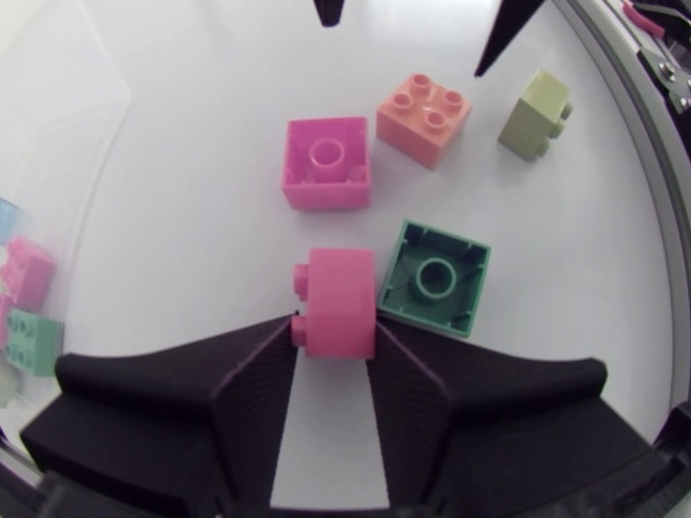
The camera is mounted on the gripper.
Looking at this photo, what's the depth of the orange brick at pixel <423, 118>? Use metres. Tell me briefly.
In camera coordinates, the orange brick at pixel <423, 118> has a depth of 0.118 metres.
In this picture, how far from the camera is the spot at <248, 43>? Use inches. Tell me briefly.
The distance between the lens and the spot at <248, 43> is 6.5 inches.
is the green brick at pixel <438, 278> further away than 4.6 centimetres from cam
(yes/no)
Yes
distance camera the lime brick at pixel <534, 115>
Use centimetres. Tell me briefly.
The estimated depth of the lime brick at pixel <534, 115> from the camera is 11.0 centimetres.
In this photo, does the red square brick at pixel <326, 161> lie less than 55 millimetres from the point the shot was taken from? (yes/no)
No
